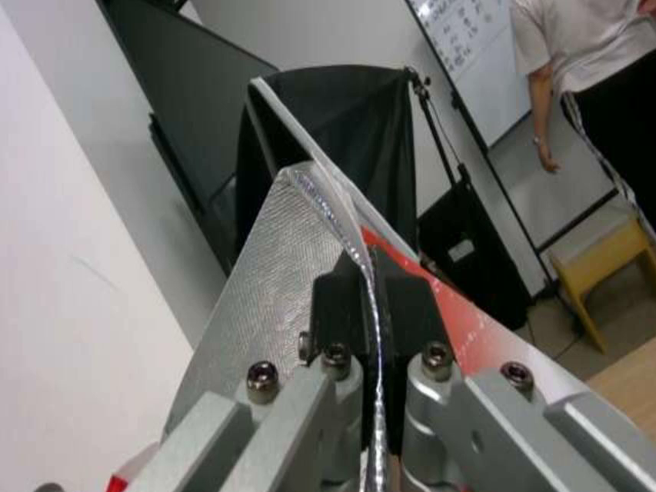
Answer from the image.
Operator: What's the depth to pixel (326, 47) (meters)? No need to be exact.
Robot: 2.65 meters.
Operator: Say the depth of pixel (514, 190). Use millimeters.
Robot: 2488 millimeters.
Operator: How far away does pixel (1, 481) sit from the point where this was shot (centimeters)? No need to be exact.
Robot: 98 centimeters.
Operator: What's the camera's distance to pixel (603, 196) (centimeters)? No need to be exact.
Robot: 236 centimeters.
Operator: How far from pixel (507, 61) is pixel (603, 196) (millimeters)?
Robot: 959 millimeters.
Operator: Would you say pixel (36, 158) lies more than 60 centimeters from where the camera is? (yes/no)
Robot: Yes.
